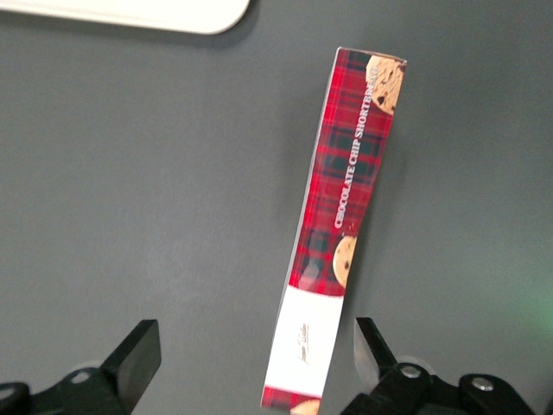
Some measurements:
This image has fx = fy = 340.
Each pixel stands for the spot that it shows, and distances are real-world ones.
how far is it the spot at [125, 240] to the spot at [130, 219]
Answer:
20 millimeters.
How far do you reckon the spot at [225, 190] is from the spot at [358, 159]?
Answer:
128 millimeters.
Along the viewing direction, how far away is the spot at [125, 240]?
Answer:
293 millimeters.
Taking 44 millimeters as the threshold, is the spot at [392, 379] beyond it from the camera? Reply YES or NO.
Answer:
YES.
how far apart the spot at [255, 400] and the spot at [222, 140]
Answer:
240 millimeters.
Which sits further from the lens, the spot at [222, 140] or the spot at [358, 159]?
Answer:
The spot at [222, 140].
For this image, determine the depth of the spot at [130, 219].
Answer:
290 millimeters.
